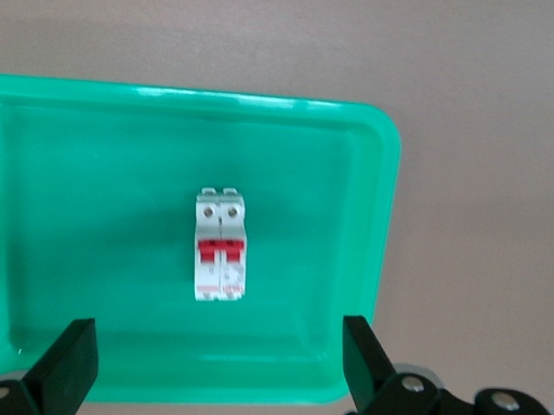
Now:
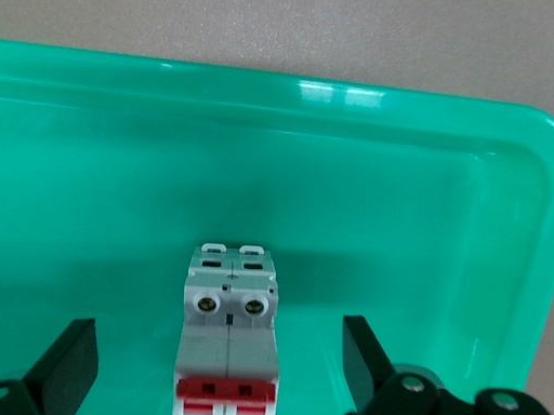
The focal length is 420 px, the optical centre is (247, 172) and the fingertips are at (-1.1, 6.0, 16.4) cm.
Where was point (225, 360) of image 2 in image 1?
[219, 234]
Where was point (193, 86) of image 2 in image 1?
[194, 101]
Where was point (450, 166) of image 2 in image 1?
[337, 138]
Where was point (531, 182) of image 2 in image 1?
[375, 144]
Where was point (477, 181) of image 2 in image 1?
[352, 145]
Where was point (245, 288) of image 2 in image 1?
[227, 203]
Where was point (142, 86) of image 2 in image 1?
[168, 102]
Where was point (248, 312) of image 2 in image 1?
[229, 215]
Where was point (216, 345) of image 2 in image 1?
[214, 230]
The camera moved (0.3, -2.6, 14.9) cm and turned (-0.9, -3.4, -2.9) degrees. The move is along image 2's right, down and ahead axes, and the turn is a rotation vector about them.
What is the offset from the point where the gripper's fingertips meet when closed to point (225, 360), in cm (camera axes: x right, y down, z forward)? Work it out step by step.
In image 1: (219, 234)
Lens distortion: small
Corrected for the turn = (219, 234) rotated by (0.9, 3.4, 2.9) degrees = (241, 226)
Parallax in y = 226 - 360 = -134 px
Pixels from centre = 226 - 172 = 54 px
Depth = (focal length * move down - pixels from centre * move ahead) / parallax = (420 * (-2.6) - 54 * 14.9) / (-134) = (-1092 - 804.6) / (-134) = -1896.6 / (-134) = 14.2 cm
Right of the camera = (x - centre x) * depth / focal length = (225 - 247) * 14.2 / 420 = -0.7 cm
Down from the camera = (y - centre y) * depth / focal length = (360 - 172) * 14.2 / 420 = 6.4 cm
Offset = (right, down, depth) - fingertips = (-0.7, 6.4, 14.2) - (-1.1, 6.0, 16.4) = (0.4, 0.4, -2.2) cm
Between the fingers? yes
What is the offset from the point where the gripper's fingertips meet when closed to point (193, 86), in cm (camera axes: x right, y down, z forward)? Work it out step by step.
In image 1: (194, 101)
Lens distortion: small
Corrected for the turn = (194, 101) rotated by (0.9, 3.4, 2.9) degrees = (223, 93)
Parallax in x = 223 - 193 = 30 px
Pixels from centre = 223 - 247 = -24 px
Depth = (focal length * move right - pixels from centre * move ahead) / parallax = (420 * 0.3 - (-24) * 14.9) / 30 = (126 - (-357.6)) / 30 = 483.6 / 30 = 16.1 cm
Right of the camera = (x - centre x) * depth / focal length = (193 - 247) * 16.1 / 420 = -2.1 cm
Down from the camera = (y - centre y) * depth / focal length = (86 - 172) * 16.1 / 420 = -3.3 cm
Offset = (right, down, depth) - fingertips = (-2.1, -3.3, 16.1) - (-1.1, 6.0, 16.4) = (-1.0, -9.3, -0.3) cm
Between the fingers? no
